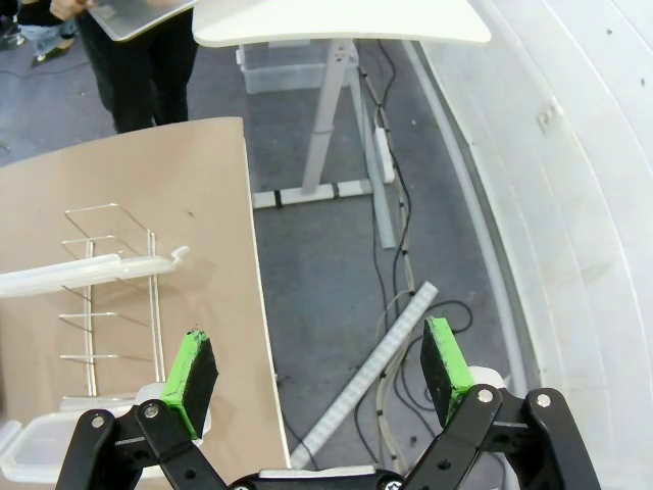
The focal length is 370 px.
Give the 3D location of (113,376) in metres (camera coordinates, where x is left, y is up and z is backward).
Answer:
(0.239, -0.138, -0.356)

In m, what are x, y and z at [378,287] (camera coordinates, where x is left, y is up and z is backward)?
(-0.193, -0.127, -1.370)

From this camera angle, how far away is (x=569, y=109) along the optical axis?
3.026 feet

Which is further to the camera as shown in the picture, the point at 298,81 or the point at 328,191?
the point at 298,81

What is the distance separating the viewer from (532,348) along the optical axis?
127.0 centimetres

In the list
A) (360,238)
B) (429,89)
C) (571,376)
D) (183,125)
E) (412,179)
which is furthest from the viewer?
(429,89)

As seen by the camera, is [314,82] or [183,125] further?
[314,82]

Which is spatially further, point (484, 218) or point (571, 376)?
point (484, 218)

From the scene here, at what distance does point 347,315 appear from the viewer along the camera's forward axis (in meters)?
1.324

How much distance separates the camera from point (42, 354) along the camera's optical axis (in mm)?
348

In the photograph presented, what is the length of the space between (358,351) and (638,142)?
112.7cm

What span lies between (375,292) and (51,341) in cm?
113.2

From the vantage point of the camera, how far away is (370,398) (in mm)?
1250

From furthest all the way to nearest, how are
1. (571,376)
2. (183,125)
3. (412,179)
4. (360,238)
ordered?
(412,179) > (360,238) > (571,376) > (183,125)

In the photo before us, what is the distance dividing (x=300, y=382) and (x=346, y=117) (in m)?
1.121

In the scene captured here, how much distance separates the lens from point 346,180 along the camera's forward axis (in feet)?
4.864

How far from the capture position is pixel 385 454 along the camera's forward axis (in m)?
1.191

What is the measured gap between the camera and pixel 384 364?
1273 mm

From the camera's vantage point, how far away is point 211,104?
152.5 cm

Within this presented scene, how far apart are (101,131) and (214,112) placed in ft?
1.760

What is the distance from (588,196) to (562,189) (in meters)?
0.119

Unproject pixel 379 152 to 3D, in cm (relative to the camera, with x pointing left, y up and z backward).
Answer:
(-22.0, 41.9, -150.4)

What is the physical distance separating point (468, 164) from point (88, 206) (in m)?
1.513
